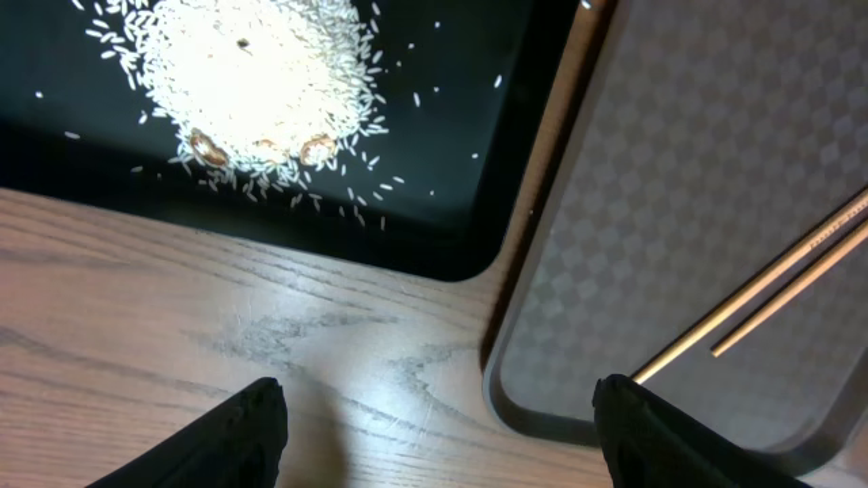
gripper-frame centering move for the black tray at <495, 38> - Right: 3.1 cm, up: 6.8 cm.
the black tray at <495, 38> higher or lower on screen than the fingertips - Higher.
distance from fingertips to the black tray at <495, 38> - 19.8 cm.
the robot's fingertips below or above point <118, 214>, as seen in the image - Below.
